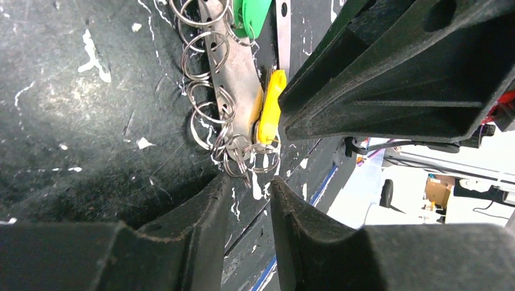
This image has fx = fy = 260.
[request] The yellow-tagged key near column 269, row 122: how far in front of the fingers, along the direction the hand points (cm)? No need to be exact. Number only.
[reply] 4
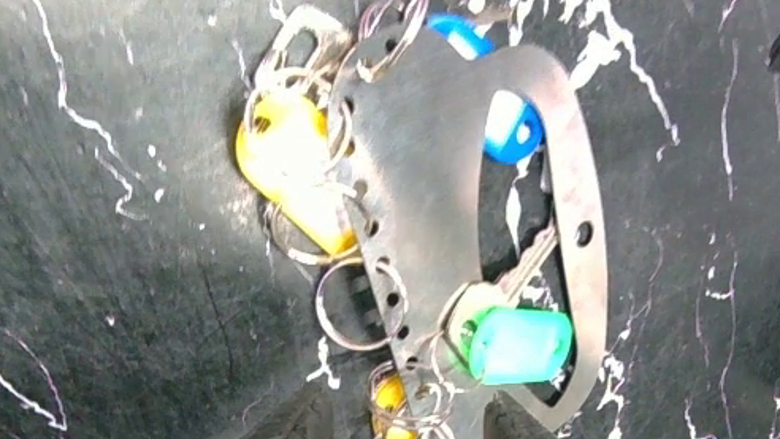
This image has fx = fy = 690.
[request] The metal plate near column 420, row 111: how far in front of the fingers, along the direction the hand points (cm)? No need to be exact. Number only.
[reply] 6
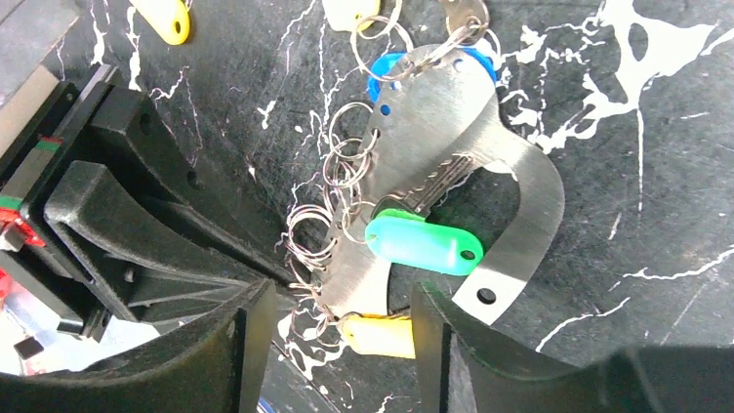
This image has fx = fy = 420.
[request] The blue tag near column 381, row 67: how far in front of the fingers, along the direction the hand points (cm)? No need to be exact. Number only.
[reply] 7
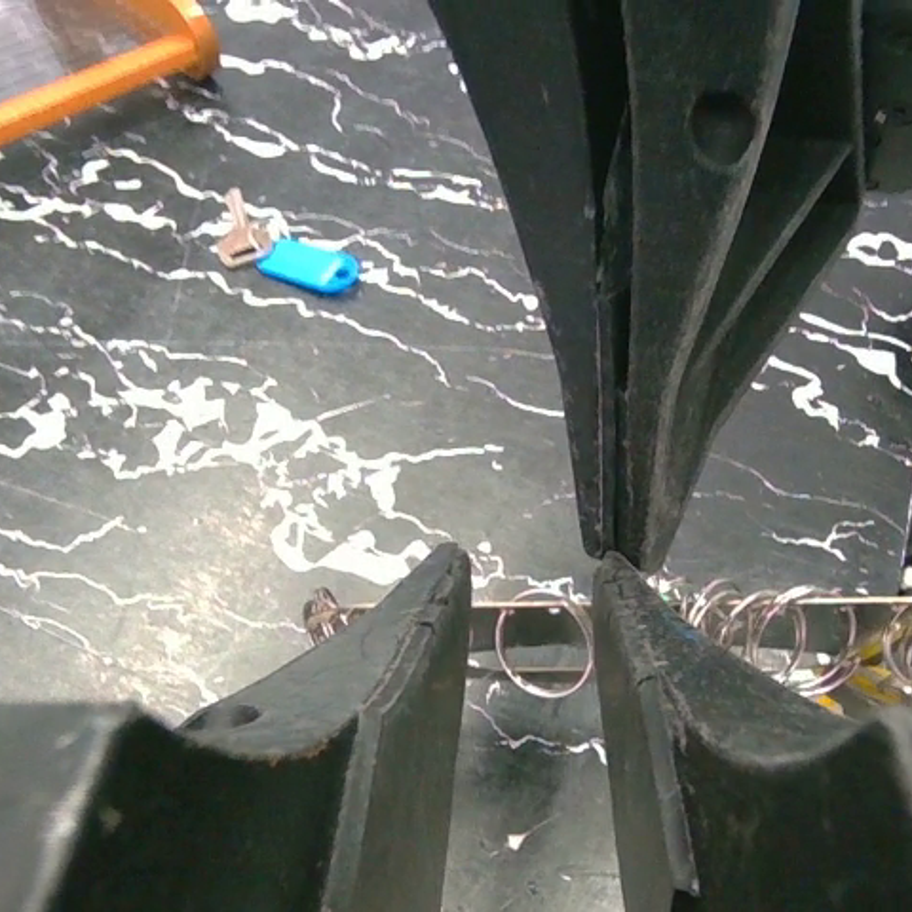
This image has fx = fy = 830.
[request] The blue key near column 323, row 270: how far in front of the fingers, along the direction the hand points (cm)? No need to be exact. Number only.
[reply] 21
